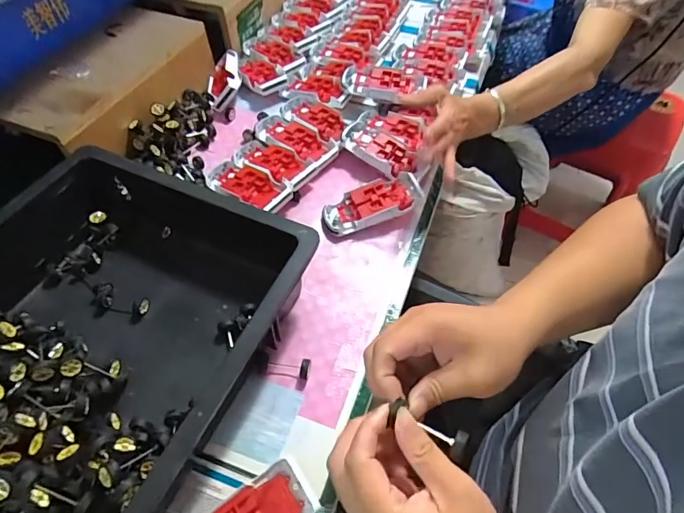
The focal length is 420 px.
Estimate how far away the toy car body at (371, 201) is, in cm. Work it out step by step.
Edges: (321, 221), (419, 186)
Actual size ≈ 13.7 cm
Size in pixels = √((419 − 321)² + (221 − 186)²) = 104 px
Distance = focal length × actual size / size in pixels = 420 × 13.7 / 104 = 55.3 cm
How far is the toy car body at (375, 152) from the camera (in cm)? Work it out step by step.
Edges: (347, 128), (414, 171)
Actual size ≈ 11.4 cm
Size in pixels = √((414 − 347)² + (171 − 128)²) = 80 px
Distance = focal length × actual size / size in pixels = 420 × 11.4 / 80 = 59.9 cm
